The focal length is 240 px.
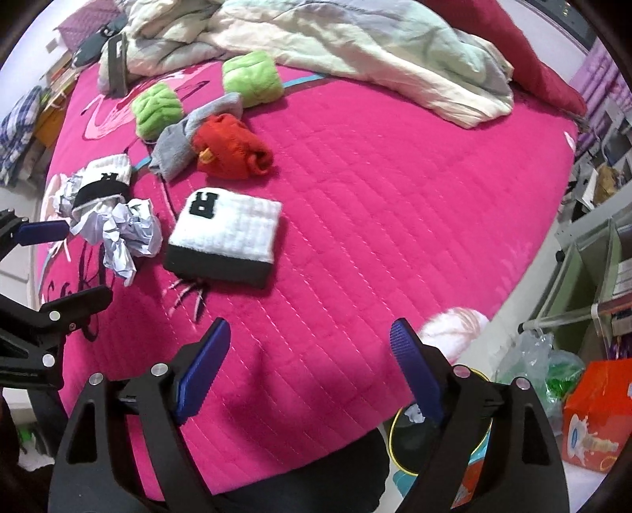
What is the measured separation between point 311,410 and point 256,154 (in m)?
0.191

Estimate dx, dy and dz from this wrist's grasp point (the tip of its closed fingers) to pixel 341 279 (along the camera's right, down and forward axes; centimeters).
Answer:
(2.0, -2.3, 3.8)

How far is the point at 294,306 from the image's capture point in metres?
0.163

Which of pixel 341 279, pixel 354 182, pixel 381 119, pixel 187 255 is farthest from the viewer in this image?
pixel 381 119

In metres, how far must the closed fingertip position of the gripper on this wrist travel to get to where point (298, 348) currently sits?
0.037

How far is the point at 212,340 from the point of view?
95 mm

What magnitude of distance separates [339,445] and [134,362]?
17.6 centimetres

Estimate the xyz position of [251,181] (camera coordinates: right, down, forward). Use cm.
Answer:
(-4.9, -6.5, 19.0)

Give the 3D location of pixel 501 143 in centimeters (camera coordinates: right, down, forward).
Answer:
(23.4, -14.4, 20.4)

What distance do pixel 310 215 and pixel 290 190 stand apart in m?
0.028

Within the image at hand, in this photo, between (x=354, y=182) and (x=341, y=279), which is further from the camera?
(x=354, y=182)

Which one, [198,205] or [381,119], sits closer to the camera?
[198,205]

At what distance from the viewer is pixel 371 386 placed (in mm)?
152

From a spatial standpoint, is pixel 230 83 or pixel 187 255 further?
pixel 230 83

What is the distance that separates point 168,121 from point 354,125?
0.674 feet

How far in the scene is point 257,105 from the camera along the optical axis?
0.224m

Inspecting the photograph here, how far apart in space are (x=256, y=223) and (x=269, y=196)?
0.049 metres

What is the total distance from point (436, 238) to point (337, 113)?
15.8 cm

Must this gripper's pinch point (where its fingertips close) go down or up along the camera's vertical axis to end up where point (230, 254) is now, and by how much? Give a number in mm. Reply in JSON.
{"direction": "up", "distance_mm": 40}

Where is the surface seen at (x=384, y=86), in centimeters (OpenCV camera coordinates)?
(8.8, -20.8, 22.6)

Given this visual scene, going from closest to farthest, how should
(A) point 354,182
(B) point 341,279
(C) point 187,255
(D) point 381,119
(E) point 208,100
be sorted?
(C) point 187,255 < (B) point 341,279 < (A) point 354,182 < (D) point 381,119 < (E) point 208,100

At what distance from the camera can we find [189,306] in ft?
0.527

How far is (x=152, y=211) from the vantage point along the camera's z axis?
0.155 meters

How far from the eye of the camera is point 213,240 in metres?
0.141

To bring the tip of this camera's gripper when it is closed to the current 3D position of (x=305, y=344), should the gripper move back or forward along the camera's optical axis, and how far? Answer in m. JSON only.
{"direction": "forward", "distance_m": 0.028}

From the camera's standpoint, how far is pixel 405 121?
0.211 meters

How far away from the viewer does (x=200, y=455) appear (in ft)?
0.435
